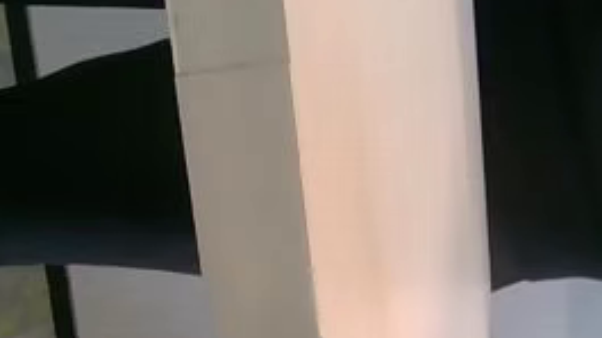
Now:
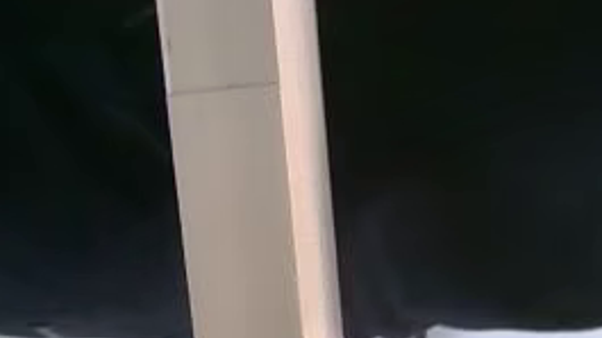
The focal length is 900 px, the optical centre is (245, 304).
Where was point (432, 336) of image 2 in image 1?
out of view
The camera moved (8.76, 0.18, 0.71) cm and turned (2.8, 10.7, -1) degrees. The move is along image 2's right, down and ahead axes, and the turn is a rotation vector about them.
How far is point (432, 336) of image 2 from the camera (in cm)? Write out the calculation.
Match in image 1: out of view, so can't triangulate
Depth by eye ≈ 134.6 cm
